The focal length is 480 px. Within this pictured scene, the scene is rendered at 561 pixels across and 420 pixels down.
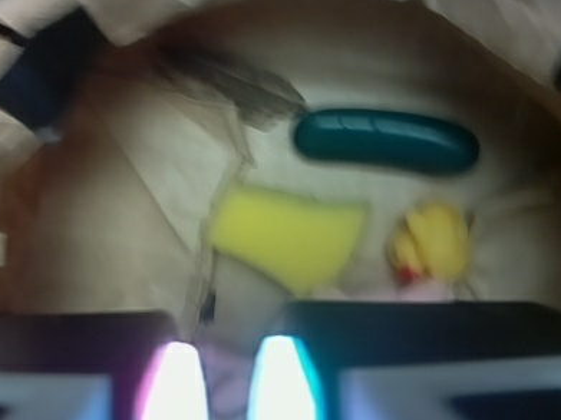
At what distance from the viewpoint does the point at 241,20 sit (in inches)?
7.50

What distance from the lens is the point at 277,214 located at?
0.700 ft

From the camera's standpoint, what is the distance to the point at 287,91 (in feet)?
0.66

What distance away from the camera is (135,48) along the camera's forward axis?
0.642ft

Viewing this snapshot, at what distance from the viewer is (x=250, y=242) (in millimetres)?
214

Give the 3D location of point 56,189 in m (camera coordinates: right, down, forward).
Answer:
(-0.106, -0.009, 0.213)

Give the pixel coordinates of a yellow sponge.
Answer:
(287, 235)

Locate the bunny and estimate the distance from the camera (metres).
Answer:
(227, 376), 0.219 metres

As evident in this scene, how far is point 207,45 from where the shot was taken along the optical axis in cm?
19.4

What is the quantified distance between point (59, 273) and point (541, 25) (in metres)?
0.21

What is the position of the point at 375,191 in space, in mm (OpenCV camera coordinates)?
(41, -8, 215)

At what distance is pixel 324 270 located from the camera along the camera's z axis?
216mm

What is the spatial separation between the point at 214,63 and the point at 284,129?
4.2cm

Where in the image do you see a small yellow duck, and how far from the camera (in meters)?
(431, 244), 0.195 meters

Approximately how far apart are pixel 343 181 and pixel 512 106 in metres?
0.08

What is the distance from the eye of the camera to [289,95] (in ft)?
0.66

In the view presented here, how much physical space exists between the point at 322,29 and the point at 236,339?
0.14 meters
